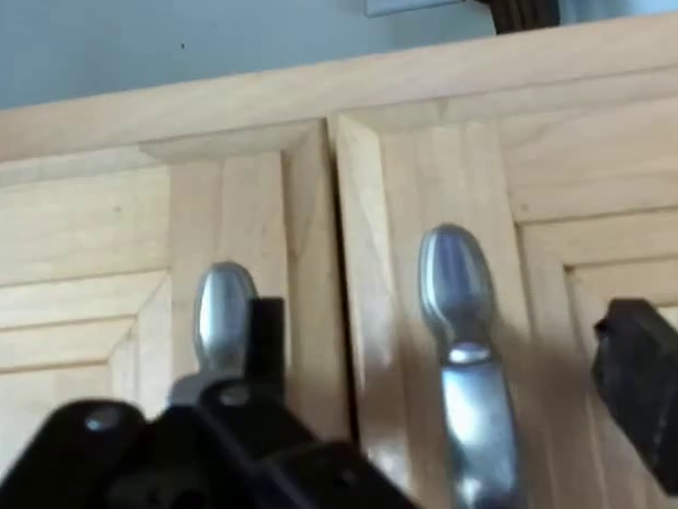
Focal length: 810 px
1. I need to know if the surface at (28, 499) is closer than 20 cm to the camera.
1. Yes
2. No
1
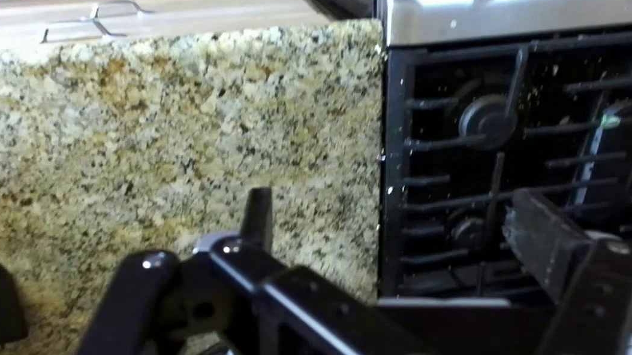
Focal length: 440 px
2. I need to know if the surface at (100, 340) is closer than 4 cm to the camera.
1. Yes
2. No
2
